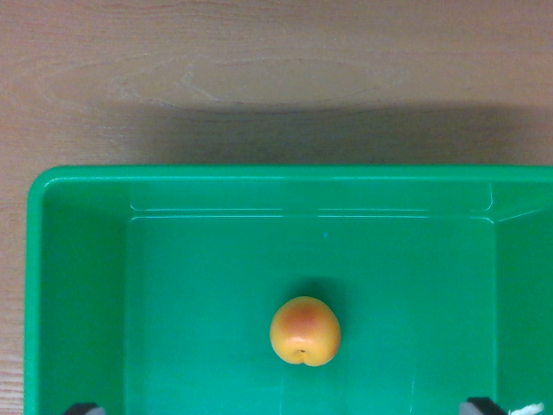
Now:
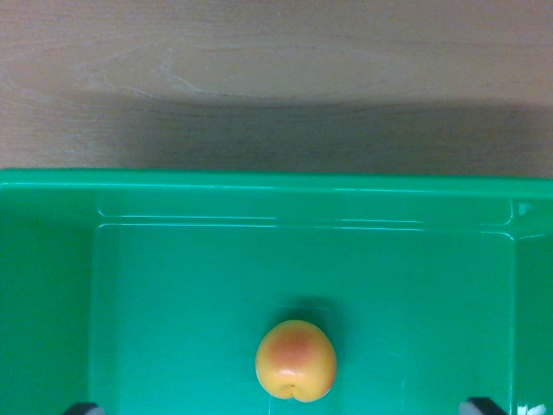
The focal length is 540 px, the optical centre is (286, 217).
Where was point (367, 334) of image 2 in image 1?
[367, 309]
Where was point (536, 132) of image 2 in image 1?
[512, 129]
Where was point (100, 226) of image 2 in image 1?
[132, 219]
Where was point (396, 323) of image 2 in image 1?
[392, 299]
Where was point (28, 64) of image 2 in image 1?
[67, 79]
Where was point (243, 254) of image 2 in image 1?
[257, 241]
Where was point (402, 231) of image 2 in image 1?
[396, 218]
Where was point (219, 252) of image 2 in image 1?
[236, 240]
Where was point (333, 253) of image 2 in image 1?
[336, 239]
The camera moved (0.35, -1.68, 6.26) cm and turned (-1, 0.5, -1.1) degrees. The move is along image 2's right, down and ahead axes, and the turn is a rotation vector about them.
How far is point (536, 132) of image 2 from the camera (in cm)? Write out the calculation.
Match in image 1: (512, 129)
Lens distortion: small
Corrected for the turn = (512, 129) rotated by (1, -0.5, 1.1) degrees = (509, 124)
Disparity in x = 509 - 536 = -27 px
Pixels from centre = 509 - 286 = 223 px
Depth = (focal length · move right - pixels from centre · move ahead) / disparity = (540 · 0.35 - 223 · 6.26) / (-27) = (189 - 1395.98) / (-27) = -1206.98 / (-27) = 44.7 cm
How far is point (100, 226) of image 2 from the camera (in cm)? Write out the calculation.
Match in image 1: (132, 219)
Lens distortion: small
Corrected for the turn = (132, 219) rotated by (1, -0.5, 1.1) degrees = (127, 207)
Disparity in x = 127 - 100 = 27 px
Pixels from centre = 127 - 286 = -159 px
Depth = (focal length · move right - pixels from centre · move ahead) / disparity = (540 · 0.35 - (-159) · 6.26) / 27 = (189 - (-995.34)) / 27 = 1184.34 / 27 = 43.9 cm
